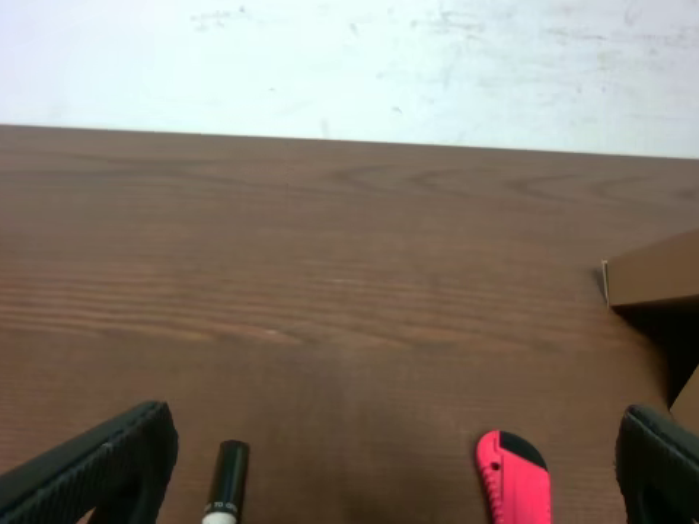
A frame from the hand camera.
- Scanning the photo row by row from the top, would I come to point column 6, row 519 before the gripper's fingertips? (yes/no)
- No.
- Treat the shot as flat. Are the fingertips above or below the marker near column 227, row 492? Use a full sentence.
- In the shot, the fingertips are above the marker near column 227, row 492.
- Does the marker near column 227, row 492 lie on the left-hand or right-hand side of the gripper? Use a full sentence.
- To line up with the marker near column 227, row 492, the gripper must shift left.
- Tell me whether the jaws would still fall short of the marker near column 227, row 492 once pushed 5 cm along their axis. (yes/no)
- Yes.
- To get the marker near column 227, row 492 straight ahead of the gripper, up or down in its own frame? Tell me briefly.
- You'd move down.
